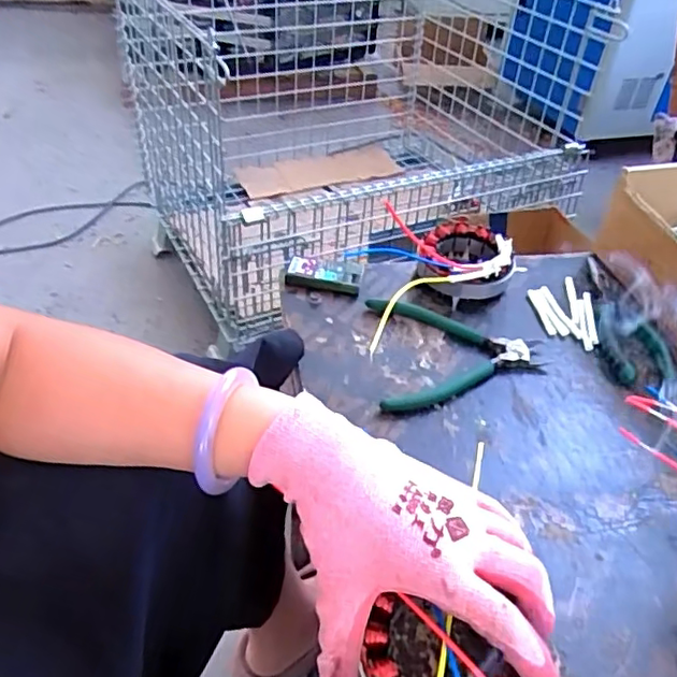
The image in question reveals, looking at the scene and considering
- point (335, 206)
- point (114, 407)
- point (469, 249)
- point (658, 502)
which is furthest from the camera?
point (335, 206)

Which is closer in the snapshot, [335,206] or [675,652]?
[675,652]

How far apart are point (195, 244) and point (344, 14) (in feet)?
2.971

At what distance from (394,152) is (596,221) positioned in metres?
0.674

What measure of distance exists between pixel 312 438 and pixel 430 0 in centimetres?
161.2

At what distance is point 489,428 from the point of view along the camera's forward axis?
0.456 m

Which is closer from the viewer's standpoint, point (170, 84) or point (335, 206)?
point (335, 206)

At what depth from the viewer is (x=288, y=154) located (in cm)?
169.8

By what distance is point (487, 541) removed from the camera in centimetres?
31.1

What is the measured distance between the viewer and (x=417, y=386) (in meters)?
0.482

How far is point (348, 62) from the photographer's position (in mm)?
1905

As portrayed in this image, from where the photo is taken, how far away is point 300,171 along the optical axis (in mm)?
1691

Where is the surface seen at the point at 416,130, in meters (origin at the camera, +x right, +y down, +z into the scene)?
(0.230, -0.614, 1.851)

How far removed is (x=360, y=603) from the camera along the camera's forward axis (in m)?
0.299

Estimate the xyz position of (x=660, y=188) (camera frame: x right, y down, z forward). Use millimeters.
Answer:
(314, -146, 611)

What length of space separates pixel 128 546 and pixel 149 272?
50.56 inches

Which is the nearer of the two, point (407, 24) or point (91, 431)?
point (91, 431)

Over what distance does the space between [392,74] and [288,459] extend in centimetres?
181.5

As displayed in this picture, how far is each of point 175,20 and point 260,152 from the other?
0.458 meters

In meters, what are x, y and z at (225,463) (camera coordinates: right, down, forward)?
(-0.060, 0.067, 0.334)

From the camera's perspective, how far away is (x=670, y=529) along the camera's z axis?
0.409m

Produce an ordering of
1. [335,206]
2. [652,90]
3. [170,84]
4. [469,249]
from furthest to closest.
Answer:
[652,90] → [170,84] → [335,206] → [469,249]

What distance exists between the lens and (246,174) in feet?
5.340
